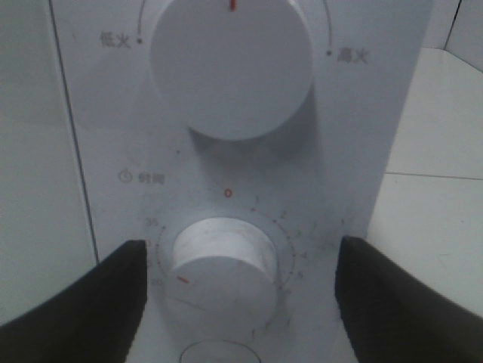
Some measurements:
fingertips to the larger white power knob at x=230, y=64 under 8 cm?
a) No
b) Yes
b
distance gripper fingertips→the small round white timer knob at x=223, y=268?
9 mm
